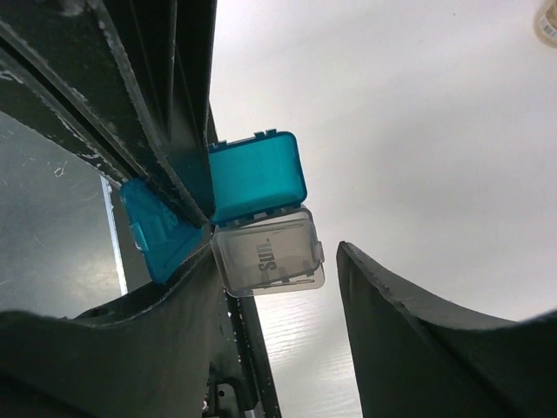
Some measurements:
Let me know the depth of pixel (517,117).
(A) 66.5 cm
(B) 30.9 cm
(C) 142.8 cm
B
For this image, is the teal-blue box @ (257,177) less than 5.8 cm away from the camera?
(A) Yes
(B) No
B
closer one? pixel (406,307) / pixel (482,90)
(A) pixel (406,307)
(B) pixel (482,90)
A
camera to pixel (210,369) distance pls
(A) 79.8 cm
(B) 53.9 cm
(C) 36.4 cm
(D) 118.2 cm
C
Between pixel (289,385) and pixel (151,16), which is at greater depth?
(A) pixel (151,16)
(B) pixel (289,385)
B
